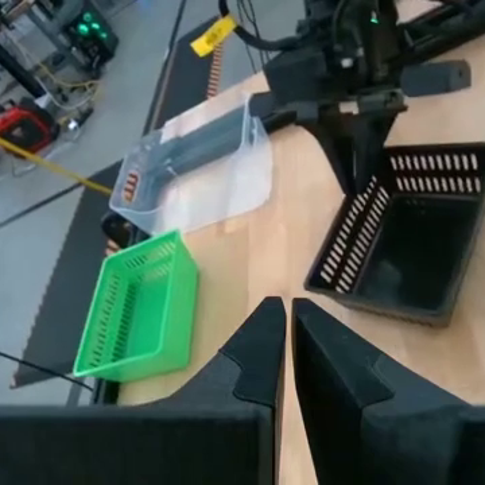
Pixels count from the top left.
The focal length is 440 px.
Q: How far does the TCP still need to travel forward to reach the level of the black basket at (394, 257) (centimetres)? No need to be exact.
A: Approximately 26 centimetres
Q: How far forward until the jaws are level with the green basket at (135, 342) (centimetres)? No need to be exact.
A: Approximately 32 centimetres
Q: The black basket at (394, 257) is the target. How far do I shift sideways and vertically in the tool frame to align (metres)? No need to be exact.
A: 0.12 metres to the right; 0.09 metres down
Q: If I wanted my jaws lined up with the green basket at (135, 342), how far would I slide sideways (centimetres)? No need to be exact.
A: 14 centimetres to the left
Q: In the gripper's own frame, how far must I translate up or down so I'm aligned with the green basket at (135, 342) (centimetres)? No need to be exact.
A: 21 centimetres down
